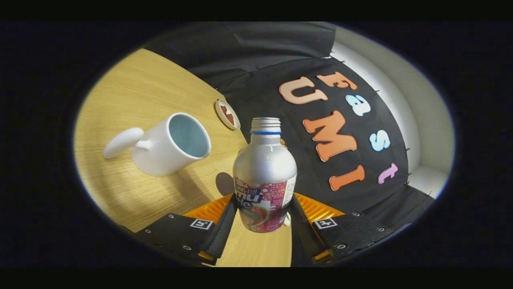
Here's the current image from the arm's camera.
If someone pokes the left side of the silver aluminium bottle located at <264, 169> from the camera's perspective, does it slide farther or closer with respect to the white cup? farther
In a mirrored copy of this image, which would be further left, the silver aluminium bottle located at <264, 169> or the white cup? the silver aluminium bottle
